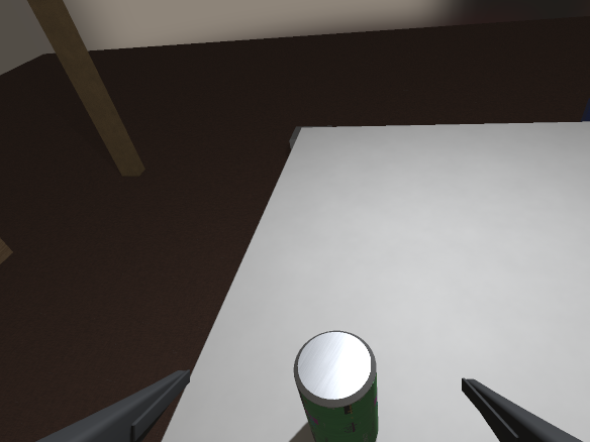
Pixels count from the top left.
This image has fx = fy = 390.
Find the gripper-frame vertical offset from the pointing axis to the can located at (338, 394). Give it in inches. down by 2.6 in
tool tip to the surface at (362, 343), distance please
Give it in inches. 7.1 in
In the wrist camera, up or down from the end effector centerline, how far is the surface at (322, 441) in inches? down by 5.1 in
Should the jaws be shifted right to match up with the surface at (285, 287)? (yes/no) no
